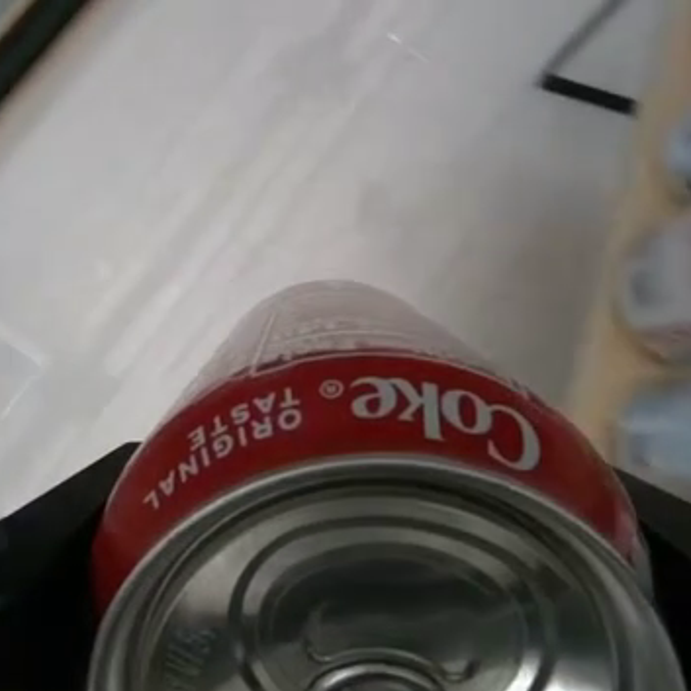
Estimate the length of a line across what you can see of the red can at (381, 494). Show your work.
True span ≈ 5.7 cm
Opposite edges: (110, 494), (625, 494)
Span in the image = 625 − 110 = 515 px
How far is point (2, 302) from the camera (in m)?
0.400
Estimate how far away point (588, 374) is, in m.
0.271
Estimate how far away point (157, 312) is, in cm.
40.6
